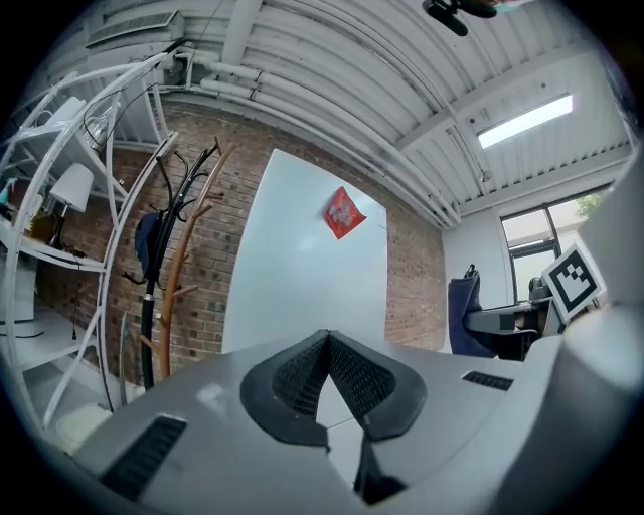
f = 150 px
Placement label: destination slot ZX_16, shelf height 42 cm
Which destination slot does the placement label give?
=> ZX_16
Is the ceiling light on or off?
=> On
How far is the point at pixel (302, 273) from me, looking through this camera?
=> About 386mm.
Please tell me the depth of the spot at pixel (341, 275) as seen from the camera.
=> About 450mm.
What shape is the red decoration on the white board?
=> It is a square turned to look like a diamond.
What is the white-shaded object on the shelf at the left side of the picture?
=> A lamp
